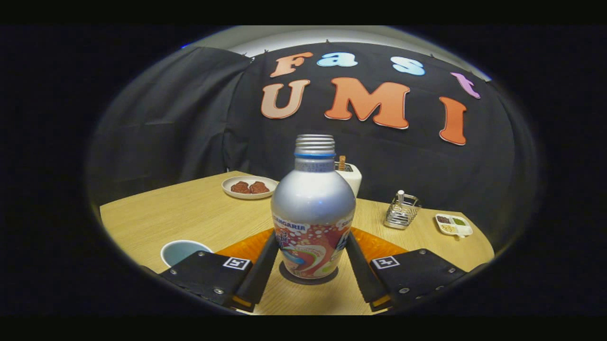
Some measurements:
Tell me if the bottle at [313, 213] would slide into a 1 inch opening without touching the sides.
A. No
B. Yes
A. No
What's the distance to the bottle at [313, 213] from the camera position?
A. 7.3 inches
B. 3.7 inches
B. 3.7 inches
